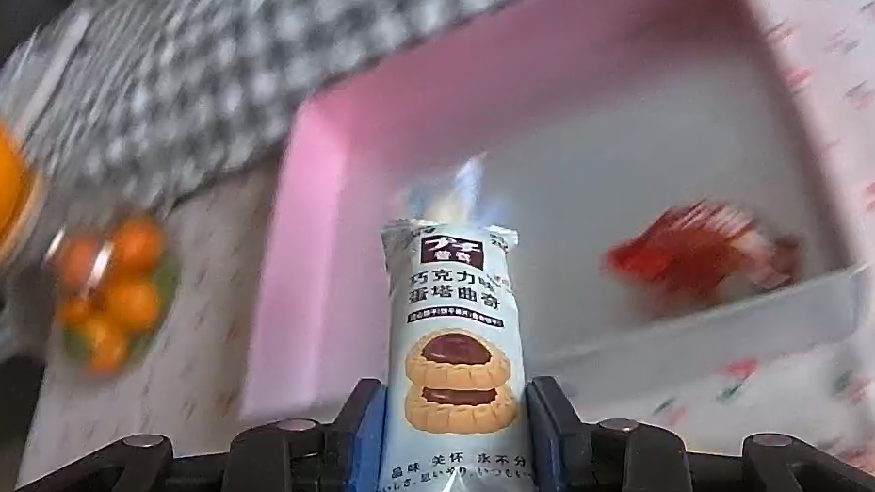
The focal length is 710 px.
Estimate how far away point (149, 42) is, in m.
0.52
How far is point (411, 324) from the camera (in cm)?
13.3
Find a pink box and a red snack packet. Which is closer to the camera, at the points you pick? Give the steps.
Pink box: pixel (625, 93), depth ≈ 33.1 cm
Red snack packet: pixel (704, 242), depth ≈ 22.9 cm
Comparison: 22.9 < 33.1
Closer to the camera: red snack packet
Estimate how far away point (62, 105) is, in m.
0.64
